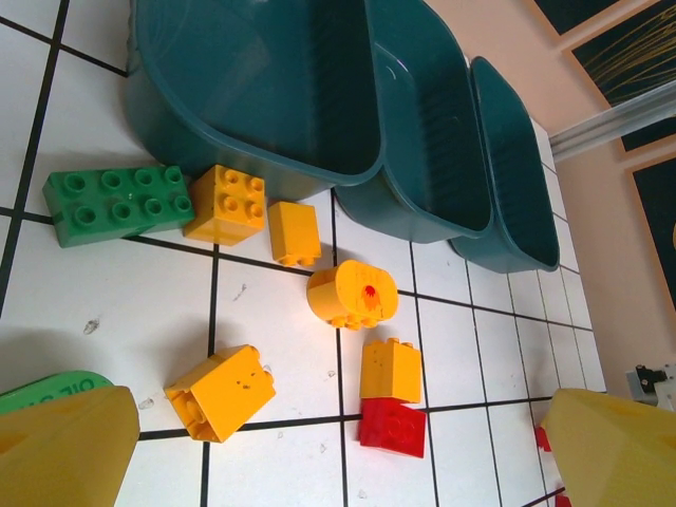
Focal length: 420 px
- the red brick at 392,428 → the green brick at 116,204 length: 223 mm
- the red brick at 392,428 est. width: 34 mm
- distance camera to the green brick at 116,204: 200 mm
